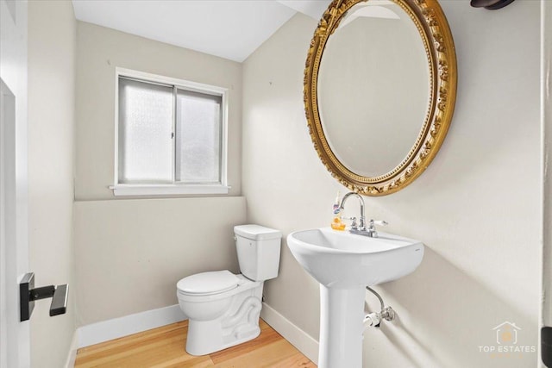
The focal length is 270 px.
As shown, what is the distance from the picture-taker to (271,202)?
7.36 ft

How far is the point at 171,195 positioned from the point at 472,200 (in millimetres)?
2111

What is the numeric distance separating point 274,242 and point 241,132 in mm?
1182

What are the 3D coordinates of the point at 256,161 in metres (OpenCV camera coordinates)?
(-0.17, -0.20, 2.44)

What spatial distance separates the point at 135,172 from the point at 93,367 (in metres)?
1.38

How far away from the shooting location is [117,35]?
2131 mm

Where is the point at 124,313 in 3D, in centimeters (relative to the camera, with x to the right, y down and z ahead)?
(-115, 98, 208)

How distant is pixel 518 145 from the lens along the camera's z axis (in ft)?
3.02

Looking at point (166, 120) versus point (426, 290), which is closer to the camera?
point (426, 290)

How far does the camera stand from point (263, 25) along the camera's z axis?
2.10 m

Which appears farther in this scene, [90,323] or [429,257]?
[90,323]

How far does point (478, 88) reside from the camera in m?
1.02

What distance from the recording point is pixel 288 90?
2.01 m

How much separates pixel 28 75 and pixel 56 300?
32.0 inches

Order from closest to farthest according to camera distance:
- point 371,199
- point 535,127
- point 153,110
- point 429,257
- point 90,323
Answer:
point 535,127 < point 429,257 < point 371,199 < point 90,323 < point 153,110

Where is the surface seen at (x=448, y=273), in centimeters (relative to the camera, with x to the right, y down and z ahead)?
(70, 36, 111)

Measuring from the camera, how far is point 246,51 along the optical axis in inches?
97.0

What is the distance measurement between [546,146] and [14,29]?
35.6 inches

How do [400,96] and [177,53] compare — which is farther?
[177,53]

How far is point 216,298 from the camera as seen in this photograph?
1844 mm

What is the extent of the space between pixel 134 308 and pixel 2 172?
2.02 metres

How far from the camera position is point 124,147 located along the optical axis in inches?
88.9

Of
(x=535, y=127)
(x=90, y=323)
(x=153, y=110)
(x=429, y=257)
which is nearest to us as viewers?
(x=535, y=127)
